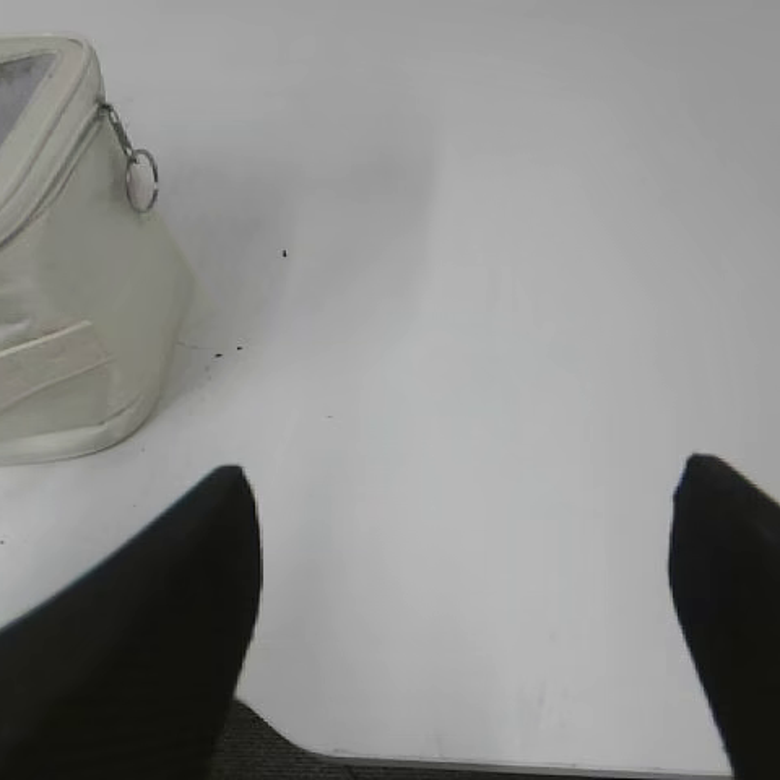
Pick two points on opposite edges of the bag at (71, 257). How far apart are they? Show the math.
Physical span ≈ 19.1 cm
Edges: (71, 38), (71, 457)
Span in pixels = 457 - 38 = 419 px
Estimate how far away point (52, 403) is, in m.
0.36
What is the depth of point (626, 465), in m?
0.36
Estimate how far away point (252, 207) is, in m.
0.48
